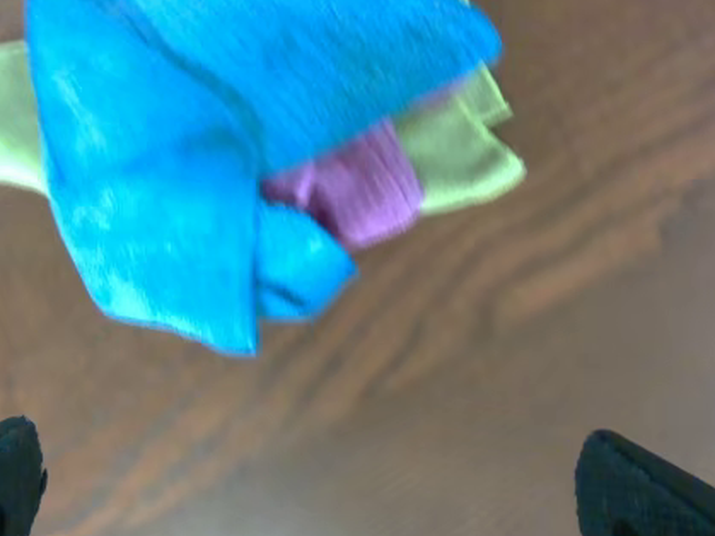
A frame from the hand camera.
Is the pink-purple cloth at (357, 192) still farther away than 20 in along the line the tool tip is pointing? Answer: No
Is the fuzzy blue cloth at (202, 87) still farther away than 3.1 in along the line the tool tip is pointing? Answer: Yes
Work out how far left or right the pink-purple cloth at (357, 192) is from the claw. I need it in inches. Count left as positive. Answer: -0.9
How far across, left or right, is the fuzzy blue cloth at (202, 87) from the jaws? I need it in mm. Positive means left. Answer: 48
